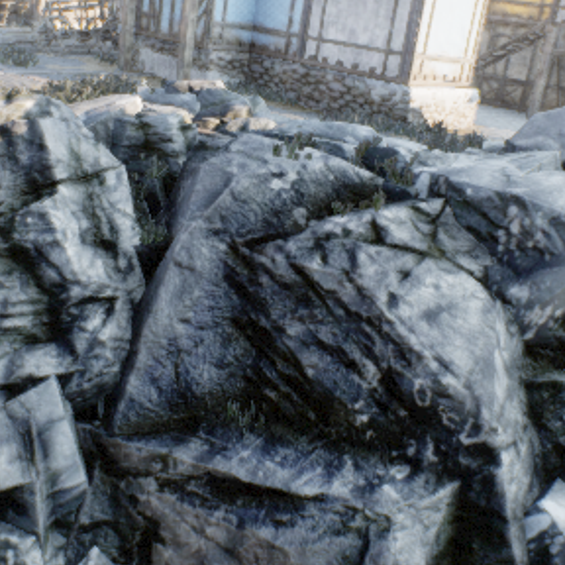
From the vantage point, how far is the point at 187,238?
8.62 m

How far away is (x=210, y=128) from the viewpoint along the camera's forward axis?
10.7 m

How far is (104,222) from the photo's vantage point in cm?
896

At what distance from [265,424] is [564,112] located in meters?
7.90

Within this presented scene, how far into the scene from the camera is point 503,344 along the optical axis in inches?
341

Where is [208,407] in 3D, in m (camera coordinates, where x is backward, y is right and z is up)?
(-8.85, -1.00, -1.59)

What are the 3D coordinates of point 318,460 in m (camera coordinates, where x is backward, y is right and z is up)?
(-8.39, 0.44, -2.13)

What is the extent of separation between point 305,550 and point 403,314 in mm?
2951

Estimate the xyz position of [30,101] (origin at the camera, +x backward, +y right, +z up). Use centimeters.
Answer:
(-871, -366, 265)

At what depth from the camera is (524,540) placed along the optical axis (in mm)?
8505

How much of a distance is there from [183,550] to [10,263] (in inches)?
164

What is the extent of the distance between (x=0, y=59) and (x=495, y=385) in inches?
521

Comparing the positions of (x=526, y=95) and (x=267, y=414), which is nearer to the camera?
(x=267, y=414)

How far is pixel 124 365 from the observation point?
8694 mm

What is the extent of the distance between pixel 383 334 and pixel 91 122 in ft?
17.9

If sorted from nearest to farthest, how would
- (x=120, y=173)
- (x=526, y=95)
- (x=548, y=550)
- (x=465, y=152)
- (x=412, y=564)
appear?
(x=412, y=564)
(x=548, y=550)
(x=120, y=173)
(x=465, y=152)
(x=526, y=95)

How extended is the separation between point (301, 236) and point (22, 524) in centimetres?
491

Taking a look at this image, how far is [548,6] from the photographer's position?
19.8m

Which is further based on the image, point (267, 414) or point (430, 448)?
point (267, 414)

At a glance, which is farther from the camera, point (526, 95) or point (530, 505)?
point (526, 95)

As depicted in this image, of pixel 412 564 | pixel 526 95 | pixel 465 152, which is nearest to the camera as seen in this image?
pixel 412 564

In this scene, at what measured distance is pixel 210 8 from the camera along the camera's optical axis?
576 inches

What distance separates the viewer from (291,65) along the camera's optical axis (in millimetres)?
15045
